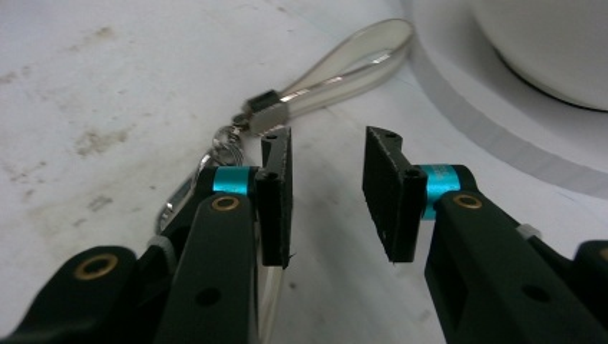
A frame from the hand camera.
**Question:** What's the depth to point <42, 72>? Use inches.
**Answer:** Estimated at 6.2 inches.

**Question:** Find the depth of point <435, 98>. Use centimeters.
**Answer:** I'd say 14.2 centimeters.

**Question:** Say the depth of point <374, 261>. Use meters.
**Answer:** 0.110 meters from the camera.

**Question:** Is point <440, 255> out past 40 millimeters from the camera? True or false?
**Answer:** True

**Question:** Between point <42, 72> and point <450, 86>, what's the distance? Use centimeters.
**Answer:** Looks like 19.9 centimeters.

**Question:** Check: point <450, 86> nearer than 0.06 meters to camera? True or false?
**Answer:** False

